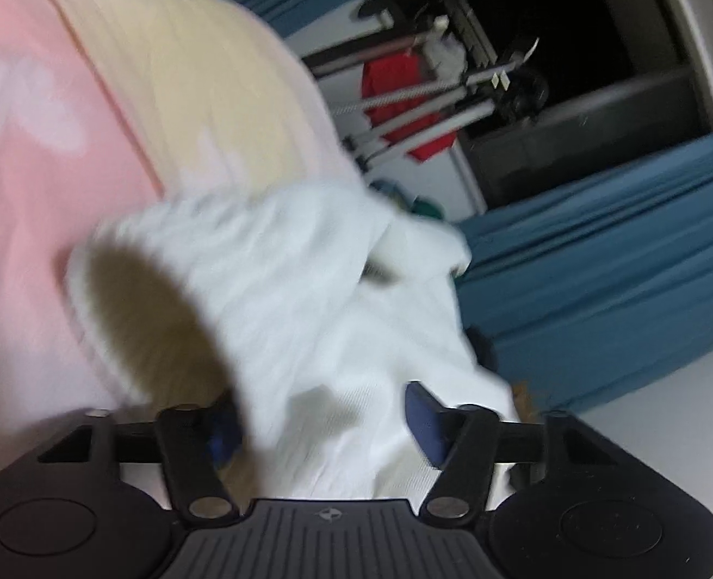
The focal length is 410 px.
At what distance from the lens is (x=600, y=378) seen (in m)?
1.977

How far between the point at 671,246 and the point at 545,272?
74.9cm

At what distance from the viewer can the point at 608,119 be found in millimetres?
1577

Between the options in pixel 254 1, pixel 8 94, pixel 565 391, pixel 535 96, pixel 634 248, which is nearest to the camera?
pixel 8 94

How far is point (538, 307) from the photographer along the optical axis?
186.5cm

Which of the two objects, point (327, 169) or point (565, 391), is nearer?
point (327, 169)

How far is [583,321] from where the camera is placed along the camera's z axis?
184.5 centimetres

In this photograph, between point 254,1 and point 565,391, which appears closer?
point 254,1

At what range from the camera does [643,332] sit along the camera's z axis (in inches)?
71.33

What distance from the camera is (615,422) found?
187.5cm

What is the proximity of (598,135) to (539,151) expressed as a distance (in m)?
0.340

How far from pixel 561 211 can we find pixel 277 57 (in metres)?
1.528

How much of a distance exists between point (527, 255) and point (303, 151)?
1.603m

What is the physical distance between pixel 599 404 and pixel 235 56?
2479 mm

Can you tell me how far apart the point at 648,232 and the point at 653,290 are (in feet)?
1.125

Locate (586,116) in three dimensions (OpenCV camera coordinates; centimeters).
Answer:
(111.6, -82.4, 159.7)

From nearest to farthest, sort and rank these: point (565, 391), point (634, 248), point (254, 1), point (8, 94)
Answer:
1. point (8, 94)
2. point (254, 1)
3. point (634, 248)
4. point (565, 391)

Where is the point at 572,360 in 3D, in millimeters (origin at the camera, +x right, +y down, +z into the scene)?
(1172, 381, 1955)

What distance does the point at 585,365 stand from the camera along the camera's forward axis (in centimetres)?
195.4

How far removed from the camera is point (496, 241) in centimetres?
169.6

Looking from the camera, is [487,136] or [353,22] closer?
[353,22]

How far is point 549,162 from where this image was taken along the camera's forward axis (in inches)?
68.20

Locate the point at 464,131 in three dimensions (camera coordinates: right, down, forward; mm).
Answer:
(491, -703, 1686)
